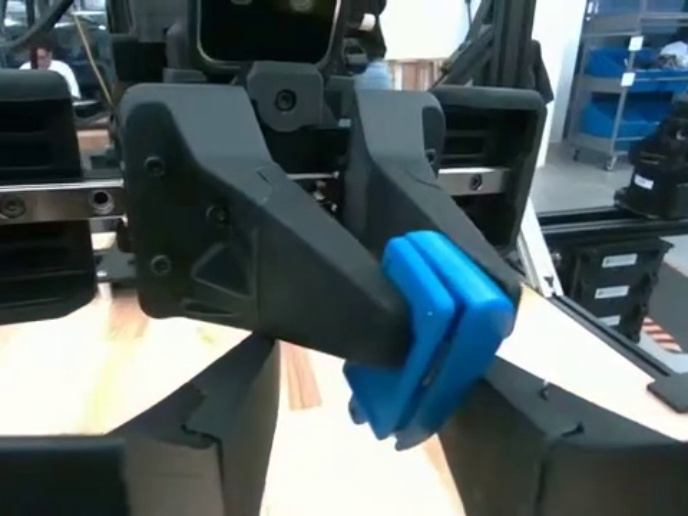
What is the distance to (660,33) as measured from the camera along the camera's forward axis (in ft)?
12.409

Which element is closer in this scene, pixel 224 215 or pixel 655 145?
pixel 224 215

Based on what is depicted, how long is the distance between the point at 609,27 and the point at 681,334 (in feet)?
9.757

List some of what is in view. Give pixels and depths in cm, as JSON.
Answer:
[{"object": "small blue stapler", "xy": [432, 337], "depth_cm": 6.6}]

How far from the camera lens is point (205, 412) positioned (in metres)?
0.062

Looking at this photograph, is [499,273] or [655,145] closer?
[499,273]

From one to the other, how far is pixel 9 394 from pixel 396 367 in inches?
13.79

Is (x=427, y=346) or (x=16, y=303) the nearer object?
(x=427, y=346)

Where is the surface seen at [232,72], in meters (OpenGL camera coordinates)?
(-0.034, 0.056, -0.139)

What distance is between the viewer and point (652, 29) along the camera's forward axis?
12.293 ft

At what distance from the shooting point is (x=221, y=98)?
107mm

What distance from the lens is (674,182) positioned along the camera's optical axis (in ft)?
1.877

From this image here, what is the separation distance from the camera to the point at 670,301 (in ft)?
7.015

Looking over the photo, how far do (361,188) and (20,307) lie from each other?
0.302ft

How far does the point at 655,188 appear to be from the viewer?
583 millimetres

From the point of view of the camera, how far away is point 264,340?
0.093 meters

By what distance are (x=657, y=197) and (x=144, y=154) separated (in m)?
0.643

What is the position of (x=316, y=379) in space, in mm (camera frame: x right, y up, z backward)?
(-21, -87, -331)
